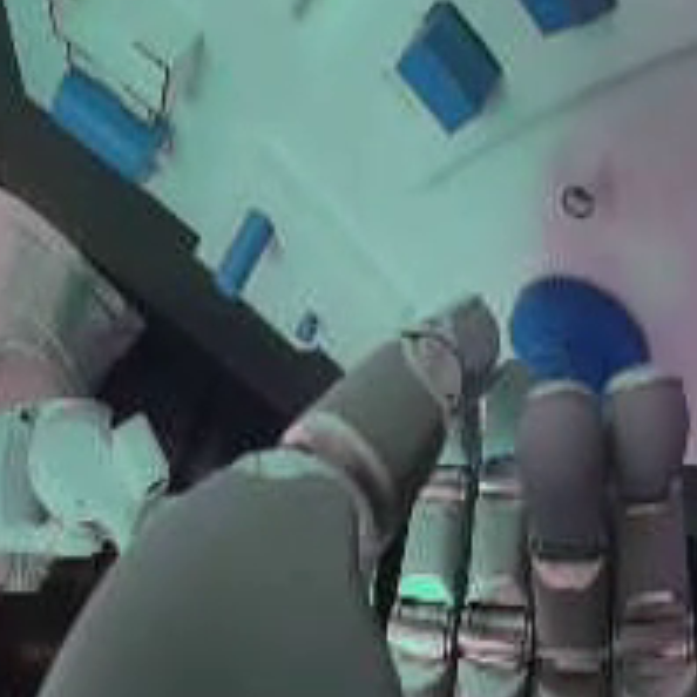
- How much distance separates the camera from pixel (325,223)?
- That's 0.234 m.
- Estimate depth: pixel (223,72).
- 0.193 m or so.
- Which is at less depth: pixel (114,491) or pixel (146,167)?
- Pixel (146,167) is closest.
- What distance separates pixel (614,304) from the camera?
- Close to 0.162 m.
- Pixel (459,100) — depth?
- Approximately 0.118 m.
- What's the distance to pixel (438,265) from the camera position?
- Around 0.214 m.
